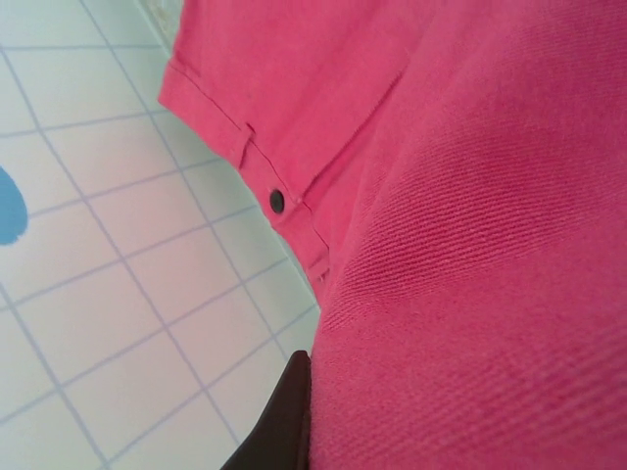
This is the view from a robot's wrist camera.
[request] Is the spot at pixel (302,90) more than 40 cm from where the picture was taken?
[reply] No.
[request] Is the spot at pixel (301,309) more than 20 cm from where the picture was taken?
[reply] Yes.
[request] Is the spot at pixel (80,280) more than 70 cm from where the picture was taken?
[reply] No.
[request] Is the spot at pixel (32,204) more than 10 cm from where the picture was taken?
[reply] Yes.
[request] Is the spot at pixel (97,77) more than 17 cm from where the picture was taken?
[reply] Yes.
